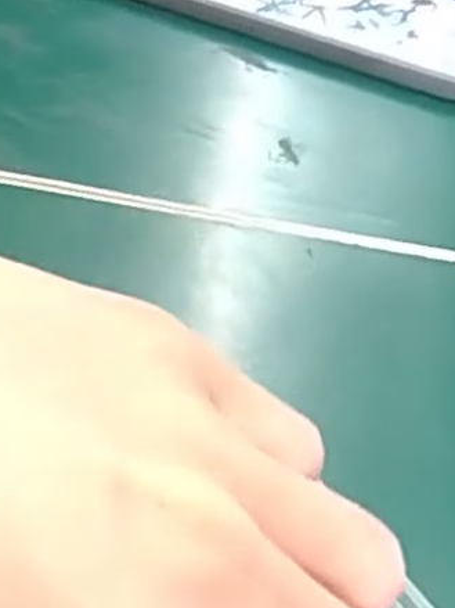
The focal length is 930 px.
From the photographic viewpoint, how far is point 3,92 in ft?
1.105

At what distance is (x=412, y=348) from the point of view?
0.325m

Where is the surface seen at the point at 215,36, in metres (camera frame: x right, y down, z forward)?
(-0.005, -0.107, 0.366)

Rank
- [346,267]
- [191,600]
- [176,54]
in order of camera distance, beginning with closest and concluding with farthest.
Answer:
[191,600] < [346,267] < [176,54]

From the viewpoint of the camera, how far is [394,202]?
326 mm

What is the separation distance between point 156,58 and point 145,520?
0.846 ft

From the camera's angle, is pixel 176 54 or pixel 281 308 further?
pixel 176 54

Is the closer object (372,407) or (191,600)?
(191,600)

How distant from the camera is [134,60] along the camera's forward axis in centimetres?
35.5

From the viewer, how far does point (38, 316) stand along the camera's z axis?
0.502 ft

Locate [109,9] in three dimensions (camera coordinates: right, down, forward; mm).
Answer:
(-49, -123, 378)

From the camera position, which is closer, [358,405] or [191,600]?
[191,600]

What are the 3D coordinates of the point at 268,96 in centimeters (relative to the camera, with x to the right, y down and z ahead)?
(1.6, -7.9, 34.9)

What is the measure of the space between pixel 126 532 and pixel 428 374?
0.704 ft

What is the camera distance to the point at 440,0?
0.386 meters

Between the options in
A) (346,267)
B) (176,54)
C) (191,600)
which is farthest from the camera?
(176,54)

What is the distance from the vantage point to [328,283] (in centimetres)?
31.9

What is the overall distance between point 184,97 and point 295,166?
50mm

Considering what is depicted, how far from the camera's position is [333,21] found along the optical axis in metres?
0.373

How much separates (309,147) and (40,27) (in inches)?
4.75

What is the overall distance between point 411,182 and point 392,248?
32mm

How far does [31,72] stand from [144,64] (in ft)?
0.144

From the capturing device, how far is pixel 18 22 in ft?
1.190
